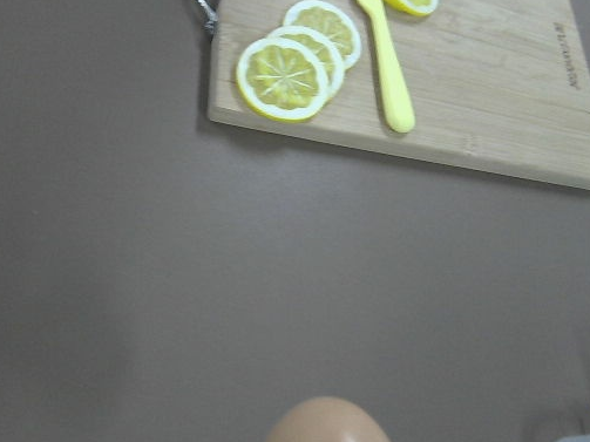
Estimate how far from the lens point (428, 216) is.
That's 37.1 cm.
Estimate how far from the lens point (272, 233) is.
That's 32.3 cm.
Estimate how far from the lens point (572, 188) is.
That's 43.6 cm.
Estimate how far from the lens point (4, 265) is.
That's 26.3 cm.
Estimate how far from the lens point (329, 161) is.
That's 35.7 cm.
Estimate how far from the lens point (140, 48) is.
That's 33.3 cm.
